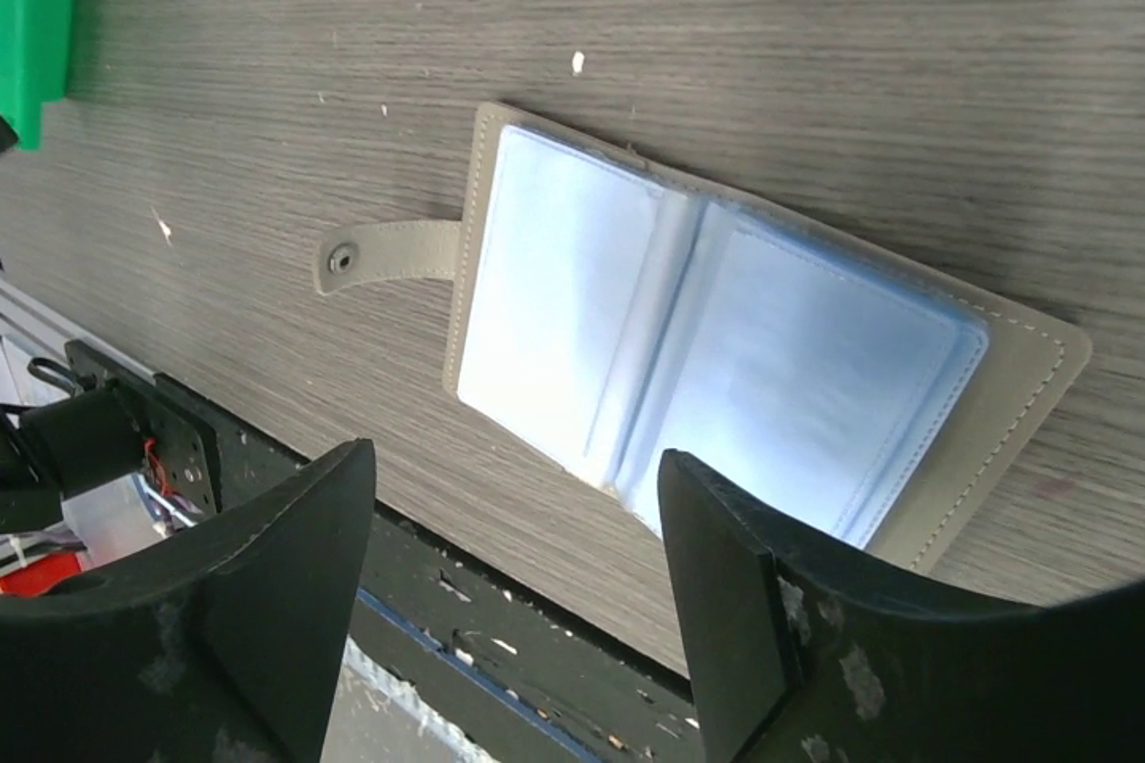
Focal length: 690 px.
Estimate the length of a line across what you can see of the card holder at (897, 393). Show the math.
True size ≈ 17.9 cm
Edge pixels: (371, 224), (996, 480)
Size in the image = sqrt((996 - 371)^2 + (480 - 224)^2) = 675 px
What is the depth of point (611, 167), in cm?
17.3
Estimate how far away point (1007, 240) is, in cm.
13.7
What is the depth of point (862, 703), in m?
0.061
